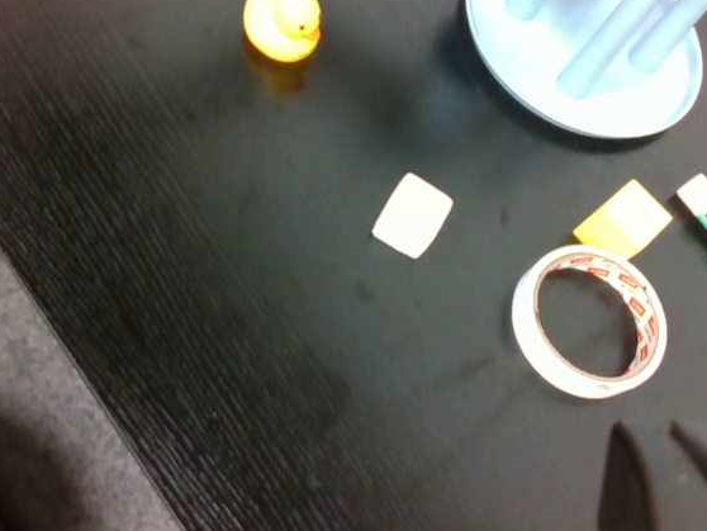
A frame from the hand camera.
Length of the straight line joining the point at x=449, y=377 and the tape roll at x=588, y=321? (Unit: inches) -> 4.1 inches
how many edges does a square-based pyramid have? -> eight
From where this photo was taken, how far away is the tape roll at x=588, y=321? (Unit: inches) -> 19.1 inches
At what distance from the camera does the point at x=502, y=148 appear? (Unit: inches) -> 20.6 inches
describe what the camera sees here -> A dark ribbed surface with a rubber duck, a few small blocks, a roll of tape and part of a light blue round object with bars on it.
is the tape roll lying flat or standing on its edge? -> lying flat
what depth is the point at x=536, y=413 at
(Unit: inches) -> 17.8 inches
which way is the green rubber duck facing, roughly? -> The duck is yellow, not green, and it faces roughly toward the right and bottom of the image.
